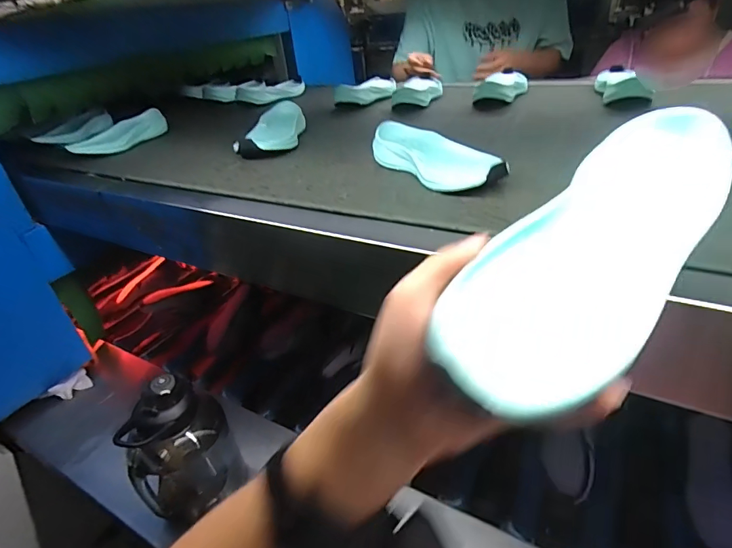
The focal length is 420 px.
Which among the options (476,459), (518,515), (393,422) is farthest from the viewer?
(476,459)

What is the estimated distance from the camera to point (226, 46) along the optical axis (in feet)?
3.76

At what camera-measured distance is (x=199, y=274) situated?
127.6 centimetres

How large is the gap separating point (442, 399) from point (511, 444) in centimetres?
59.0

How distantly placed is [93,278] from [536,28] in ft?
4.79

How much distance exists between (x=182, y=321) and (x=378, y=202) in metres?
0.85

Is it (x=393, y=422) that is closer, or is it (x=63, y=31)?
(x=393, y=422)

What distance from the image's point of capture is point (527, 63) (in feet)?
4.22

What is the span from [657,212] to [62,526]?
1104 mm

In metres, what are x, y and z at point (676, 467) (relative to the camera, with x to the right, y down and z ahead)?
(0.453, 0.283, 0.619)

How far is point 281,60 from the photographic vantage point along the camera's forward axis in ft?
4.20

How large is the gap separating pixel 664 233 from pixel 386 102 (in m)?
0.80

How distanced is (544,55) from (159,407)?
141.0cm

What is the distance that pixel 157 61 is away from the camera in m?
1.03

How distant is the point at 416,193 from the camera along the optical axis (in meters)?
0.50

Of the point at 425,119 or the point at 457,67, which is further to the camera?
the point at 457,67

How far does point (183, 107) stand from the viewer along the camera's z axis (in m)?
1.06

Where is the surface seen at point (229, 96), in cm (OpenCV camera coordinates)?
(-33.7, -43.9, 104.9)

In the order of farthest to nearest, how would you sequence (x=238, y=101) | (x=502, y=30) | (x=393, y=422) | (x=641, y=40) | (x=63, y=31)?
(x=502, y=30)
(x=641, y=40)
(x=238, y=101)
(x=63, y=31)
(x=393, y=422)

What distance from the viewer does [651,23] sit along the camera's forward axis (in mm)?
1140

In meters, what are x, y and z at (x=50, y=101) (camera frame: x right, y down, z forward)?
(-0.618, -0.337, 0.830)

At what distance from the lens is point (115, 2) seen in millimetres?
869

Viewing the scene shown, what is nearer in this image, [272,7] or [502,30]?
[272,7]
